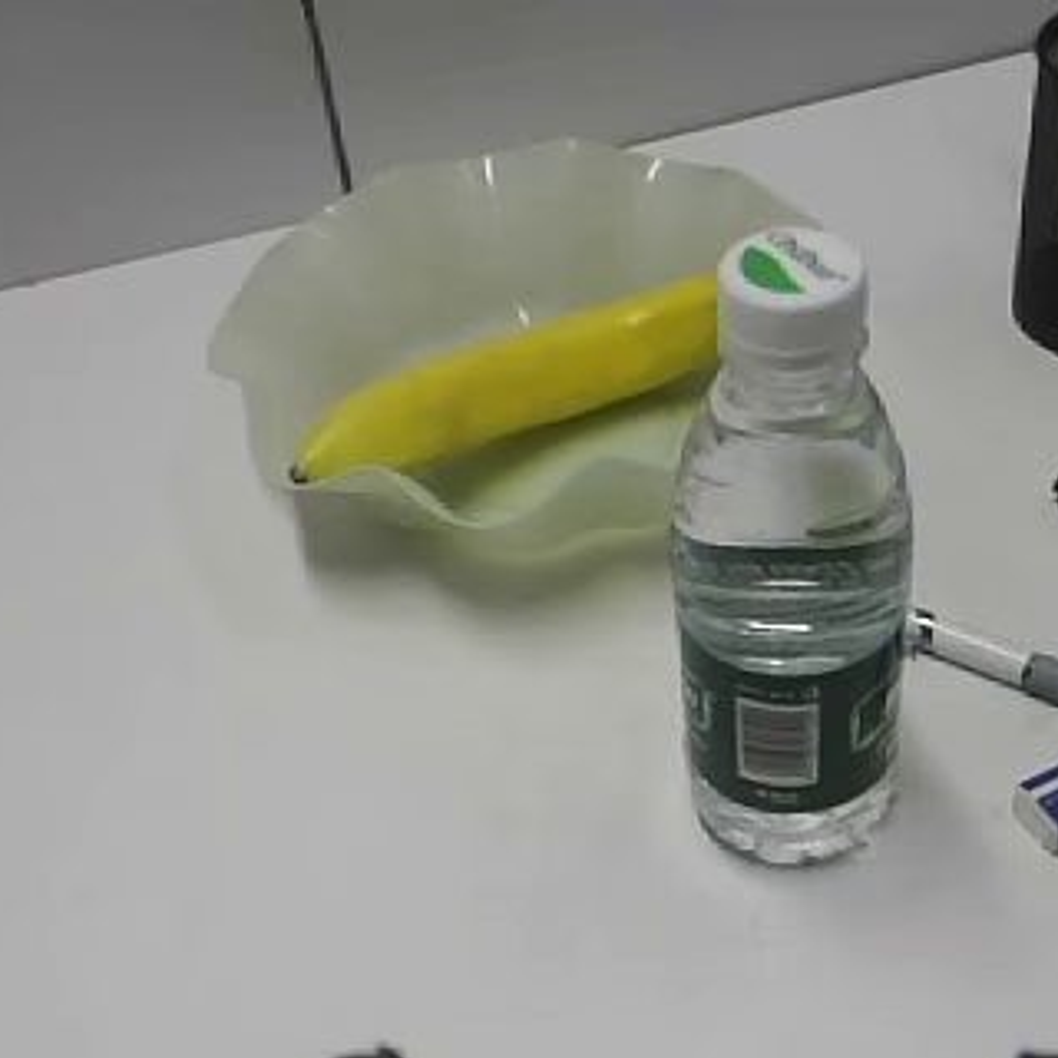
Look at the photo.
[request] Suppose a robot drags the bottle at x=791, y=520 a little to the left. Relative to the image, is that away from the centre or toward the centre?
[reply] toward the centre
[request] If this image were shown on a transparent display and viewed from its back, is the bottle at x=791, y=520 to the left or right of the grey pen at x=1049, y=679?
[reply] right
